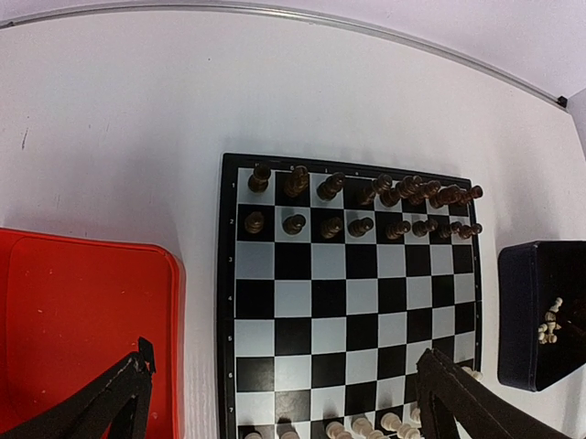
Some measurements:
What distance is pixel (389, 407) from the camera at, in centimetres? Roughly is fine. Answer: 24 centimetres
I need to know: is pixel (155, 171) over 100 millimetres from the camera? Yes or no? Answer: yes
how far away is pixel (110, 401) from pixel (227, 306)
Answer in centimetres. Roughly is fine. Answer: 18 centimetres
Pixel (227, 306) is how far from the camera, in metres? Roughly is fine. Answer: 0.24 metres
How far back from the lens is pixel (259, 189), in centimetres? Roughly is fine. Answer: 26 centimetres
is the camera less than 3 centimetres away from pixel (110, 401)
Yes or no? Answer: no
